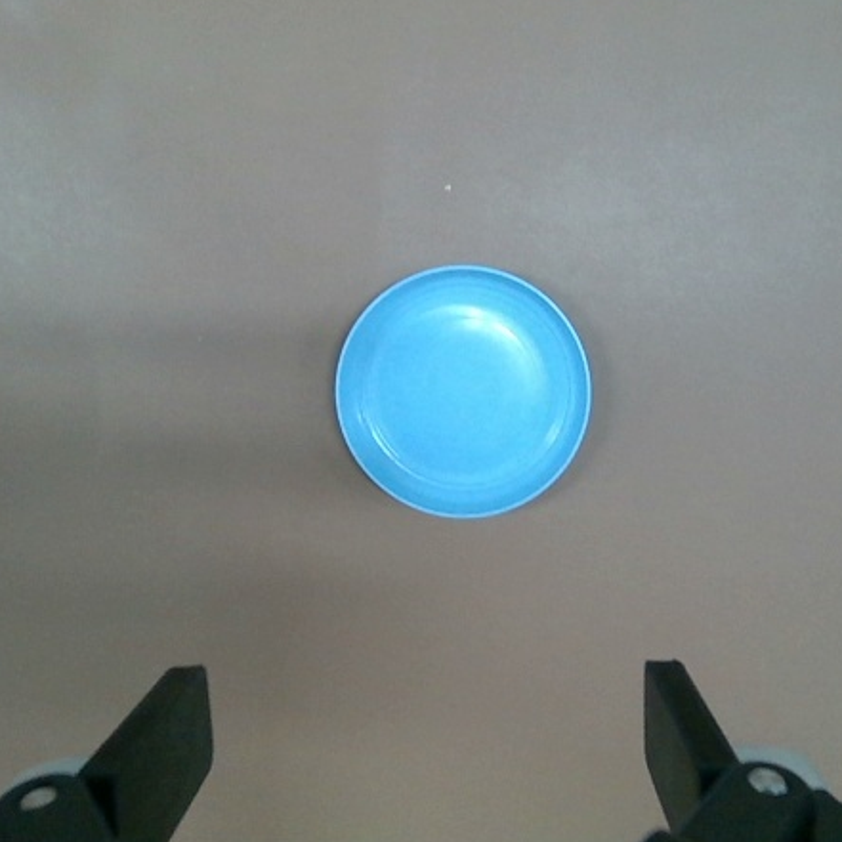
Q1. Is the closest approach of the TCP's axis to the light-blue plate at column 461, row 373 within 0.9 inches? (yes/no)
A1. no

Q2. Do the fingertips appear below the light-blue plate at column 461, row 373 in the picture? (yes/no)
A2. yes

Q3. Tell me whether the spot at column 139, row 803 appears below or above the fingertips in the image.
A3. below

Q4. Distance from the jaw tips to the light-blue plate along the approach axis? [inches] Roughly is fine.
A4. 17

